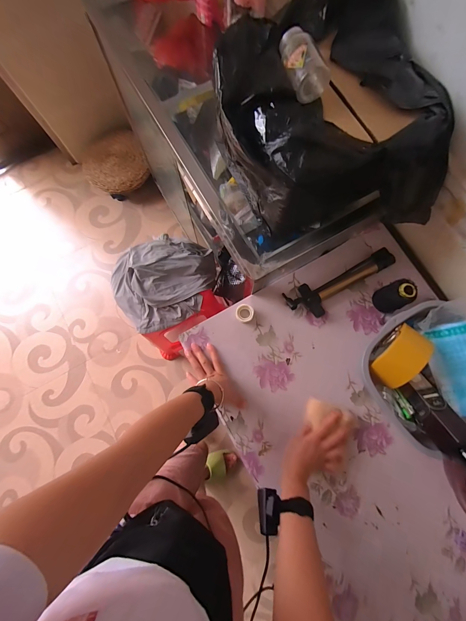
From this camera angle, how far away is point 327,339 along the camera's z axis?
2.078ft

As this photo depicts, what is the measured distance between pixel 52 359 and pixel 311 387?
1288 millimetres

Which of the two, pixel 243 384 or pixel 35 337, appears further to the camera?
pixel 35 337

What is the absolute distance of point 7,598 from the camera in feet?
0.522

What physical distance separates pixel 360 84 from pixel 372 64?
0.046 metres

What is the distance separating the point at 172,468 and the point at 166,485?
7.3 centimetres

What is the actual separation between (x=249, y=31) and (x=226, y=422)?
0.703 metres

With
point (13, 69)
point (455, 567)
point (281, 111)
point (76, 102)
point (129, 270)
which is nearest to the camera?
point (281, 111)

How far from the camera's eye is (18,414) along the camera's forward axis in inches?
49.75

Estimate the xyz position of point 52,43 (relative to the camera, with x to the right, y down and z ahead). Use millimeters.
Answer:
(-762, -1125, 1121)

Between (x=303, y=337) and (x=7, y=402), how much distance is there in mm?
1433

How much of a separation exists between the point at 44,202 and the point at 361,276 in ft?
5.614

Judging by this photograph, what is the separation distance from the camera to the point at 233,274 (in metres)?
1.012

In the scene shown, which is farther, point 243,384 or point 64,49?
point 64,49

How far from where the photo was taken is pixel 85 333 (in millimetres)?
1354

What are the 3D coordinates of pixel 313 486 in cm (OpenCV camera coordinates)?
(17.0, 37.3, 56.2)

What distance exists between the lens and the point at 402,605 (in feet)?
1.716

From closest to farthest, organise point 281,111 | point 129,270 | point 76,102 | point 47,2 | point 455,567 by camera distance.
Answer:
1. point 281,111
2. point 455,567
3. point 129,270
4. point 47,2
5. point 76,102

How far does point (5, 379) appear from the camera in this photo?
1283mm

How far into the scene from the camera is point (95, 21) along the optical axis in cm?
73.6

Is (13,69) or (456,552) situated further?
(13,69)

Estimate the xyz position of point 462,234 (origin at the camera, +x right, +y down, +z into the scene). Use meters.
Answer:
(0.455, -0.151, 0.526)

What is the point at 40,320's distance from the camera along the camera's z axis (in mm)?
1335
